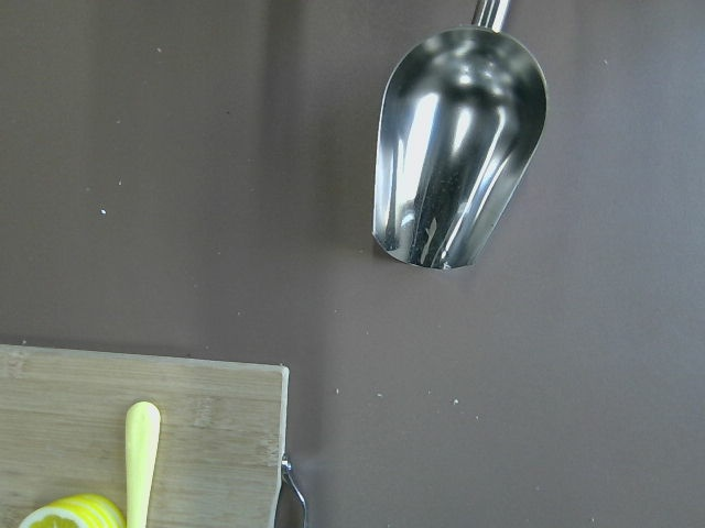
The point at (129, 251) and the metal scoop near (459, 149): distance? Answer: 23.4 centimetres.
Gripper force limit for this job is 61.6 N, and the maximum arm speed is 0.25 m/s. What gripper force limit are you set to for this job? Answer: The gripper force limit is 61.6 N.
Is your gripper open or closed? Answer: I can't tell, because my gripper isn't visible in this view.
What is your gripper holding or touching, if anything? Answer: Nothing that can be seen
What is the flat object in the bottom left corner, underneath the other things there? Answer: It is a wooden cutting board.
